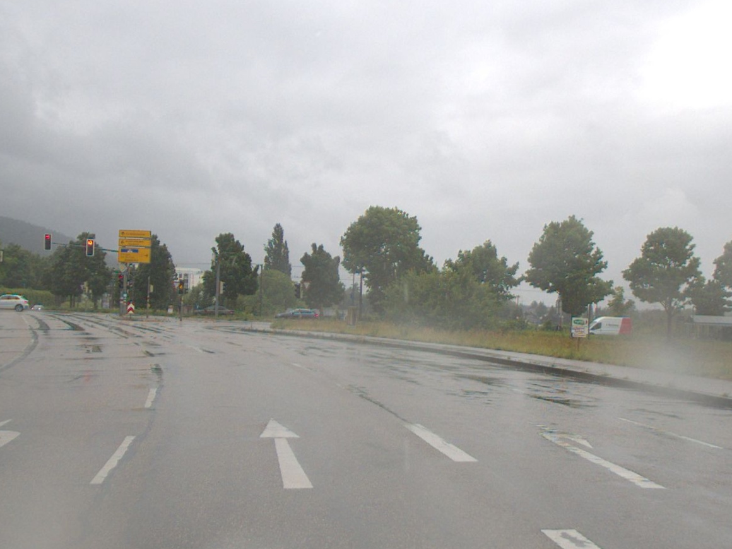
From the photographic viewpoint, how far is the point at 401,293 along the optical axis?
240ft

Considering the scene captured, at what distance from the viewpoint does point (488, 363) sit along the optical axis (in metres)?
30.5

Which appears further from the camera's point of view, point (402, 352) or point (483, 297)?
point (483, 297)

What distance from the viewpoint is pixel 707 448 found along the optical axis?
12352 millimetres

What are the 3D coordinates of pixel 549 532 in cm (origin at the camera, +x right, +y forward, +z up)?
(130, 718, -173)

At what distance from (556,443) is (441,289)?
59948 mm

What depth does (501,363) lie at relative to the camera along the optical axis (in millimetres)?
29564

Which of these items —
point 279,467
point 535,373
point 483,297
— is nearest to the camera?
point 279,467

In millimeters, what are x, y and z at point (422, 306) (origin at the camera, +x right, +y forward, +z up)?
(3970, 71979, -2153)

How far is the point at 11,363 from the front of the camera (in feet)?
82.8

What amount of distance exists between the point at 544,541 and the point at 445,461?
3.60 m

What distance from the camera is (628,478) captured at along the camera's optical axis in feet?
32.0

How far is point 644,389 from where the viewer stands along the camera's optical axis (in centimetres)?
2146

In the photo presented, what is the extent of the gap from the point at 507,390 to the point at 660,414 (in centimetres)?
448

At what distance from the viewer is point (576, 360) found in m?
29.7

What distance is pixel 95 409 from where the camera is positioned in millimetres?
14919

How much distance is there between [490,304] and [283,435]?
62.8 meters

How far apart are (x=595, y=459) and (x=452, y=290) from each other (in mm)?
62594

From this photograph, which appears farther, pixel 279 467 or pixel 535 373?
pixel 535 373

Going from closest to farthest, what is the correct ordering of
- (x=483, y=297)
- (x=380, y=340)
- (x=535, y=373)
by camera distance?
(x=535, y=373)
(x=380, y=340)
(x=483, y=297)

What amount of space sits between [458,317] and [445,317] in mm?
1971

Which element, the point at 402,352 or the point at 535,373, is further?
the point at 402,352

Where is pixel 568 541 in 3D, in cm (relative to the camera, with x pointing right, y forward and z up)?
(136, 684, -171)
